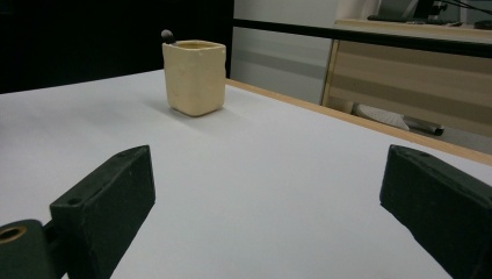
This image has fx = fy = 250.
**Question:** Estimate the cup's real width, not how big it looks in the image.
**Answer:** Maybe 9.8 cm.

